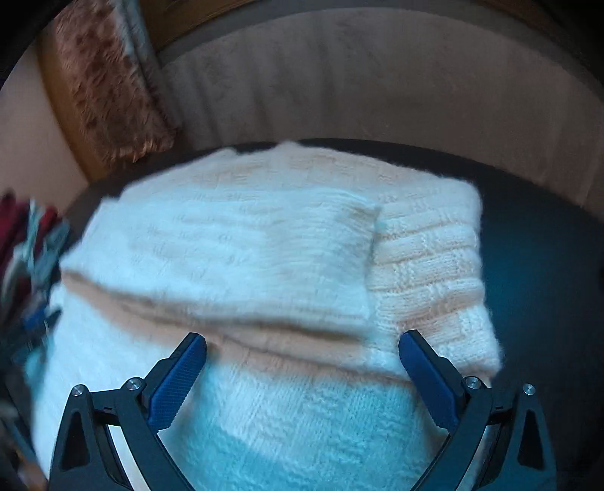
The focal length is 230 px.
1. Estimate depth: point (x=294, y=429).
roughly 75 mm
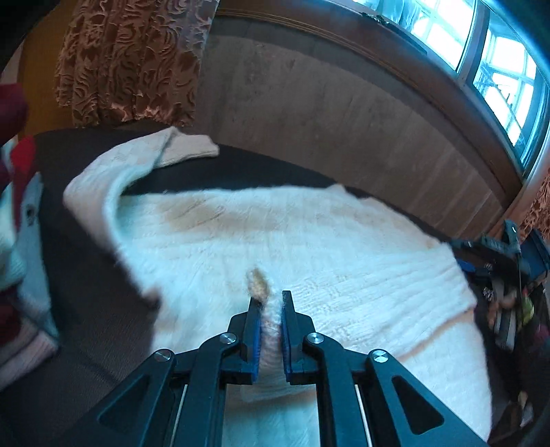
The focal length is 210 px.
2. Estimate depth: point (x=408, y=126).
roughly 461 mm
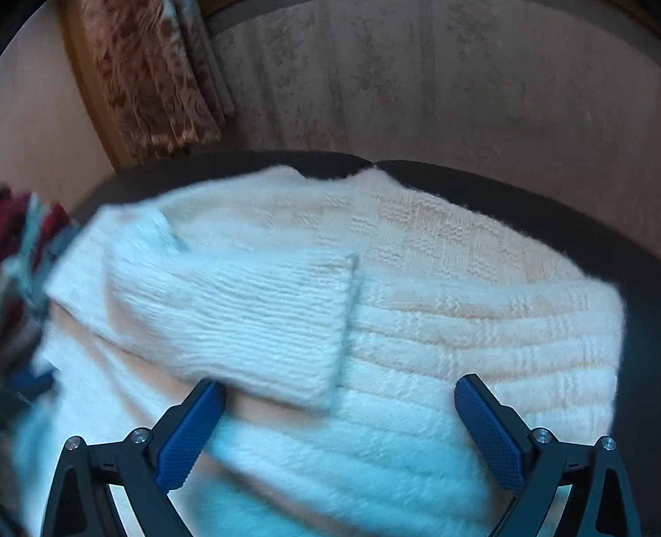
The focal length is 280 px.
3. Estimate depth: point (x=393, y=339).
roughly 128 mm
